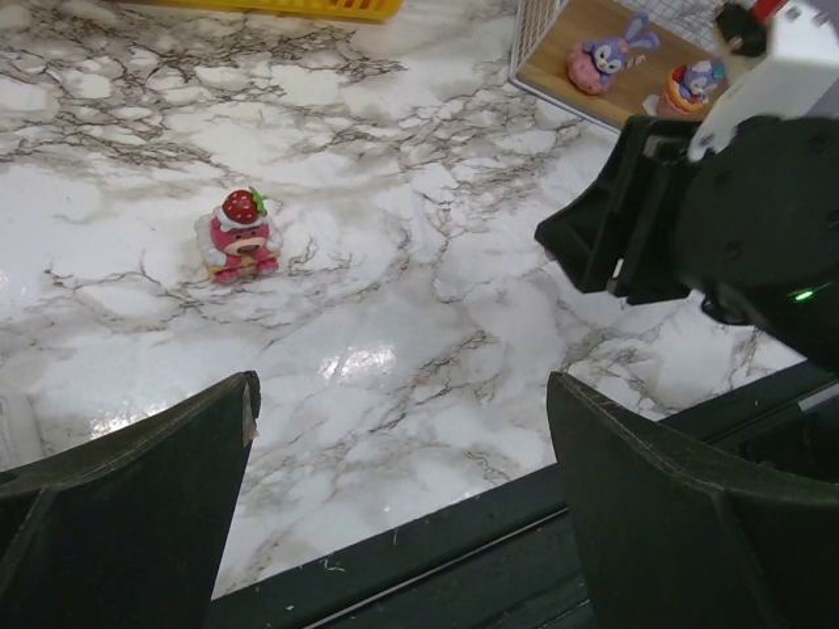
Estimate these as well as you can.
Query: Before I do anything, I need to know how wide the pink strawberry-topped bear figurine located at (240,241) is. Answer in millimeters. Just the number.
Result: 48
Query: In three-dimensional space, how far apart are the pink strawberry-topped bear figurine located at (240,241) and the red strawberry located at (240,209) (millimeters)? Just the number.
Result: 26
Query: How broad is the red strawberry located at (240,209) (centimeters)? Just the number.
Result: 1.9
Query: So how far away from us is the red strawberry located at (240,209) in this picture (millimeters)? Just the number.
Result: 305
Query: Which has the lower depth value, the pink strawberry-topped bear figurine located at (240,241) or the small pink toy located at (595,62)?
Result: pink strawberry-topped bear figurine
